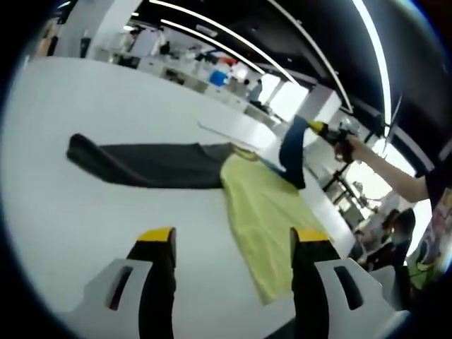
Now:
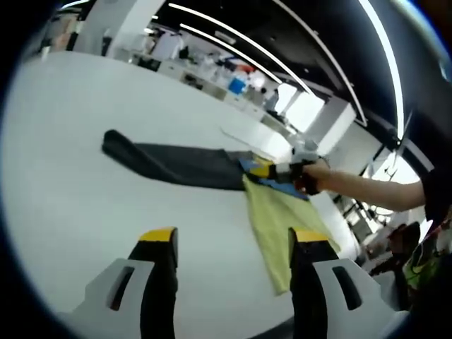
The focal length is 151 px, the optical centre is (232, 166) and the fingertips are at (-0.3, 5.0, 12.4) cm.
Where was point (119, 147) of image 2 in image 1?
[84, 152]
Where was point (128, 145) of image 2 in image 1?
[93, 149]
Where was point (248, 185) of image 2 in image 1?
[228, 181]
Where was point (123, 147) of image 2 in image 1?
[88, 152]
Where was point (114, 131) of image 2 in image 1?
[79, 134]
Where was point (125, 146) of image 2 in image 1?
[90, 151]
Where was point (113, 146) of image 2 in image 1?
[78, 151]
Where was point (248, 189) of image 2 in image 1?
[228, 186]
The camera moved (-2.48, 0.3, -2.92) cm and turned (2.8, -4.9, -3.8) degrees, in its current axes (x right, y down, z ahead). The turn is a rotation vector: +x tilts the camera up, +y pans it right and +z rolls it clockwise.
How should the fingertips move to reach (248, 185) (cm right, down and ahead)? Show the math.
Match in image 1: (228, 181)
Lens distortion: small
With the camera's turn undone = (228, 181) rotated by (-2.8, 4.9, 3.8) degrees = (240, 189)
Disparity in x = 240 − 248 = -8 px, too small to triangulate
Depth ≈ 34.4 cm
Right of the camera ≈ 3.9 cm
Down from the camera ≈ 4.4 cm
From the fingertips = (right, down, depth) − fingertips = (3.9, 4.4, 34.4) − (-0.3, 5.0, 12.4) = (4.2, -0.6, 22.0) cm
Between the fingers? no
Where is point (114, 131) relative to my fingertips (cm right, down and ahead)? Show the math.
Match in image 1: (79, 134)
Lens distortion: too large to triangulate
Depth ≈ 19.8 cm
Right of the camera ≈ -20.7 cm
Down from the camera ≈ -6.2 cm
From the fingertips = (right, down, depth) − fingertips = (-20.7, -6.2, 19.8) − (-0.3, 5.0, 12.4) = (-20.4, -11.2, 7.4) cm
Between the fingers? no
